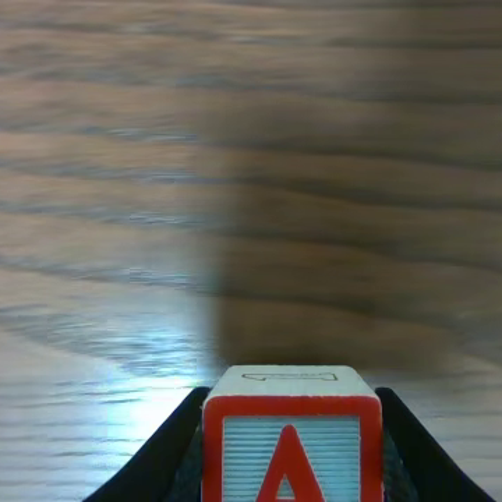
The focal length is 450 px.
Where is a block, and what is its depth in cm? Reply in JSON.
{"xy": [290, 416], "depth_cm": 7.8}
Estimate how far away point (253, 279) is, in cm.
10.8
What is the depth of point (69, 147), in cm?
10.7
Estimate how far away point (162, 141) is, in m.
0.11
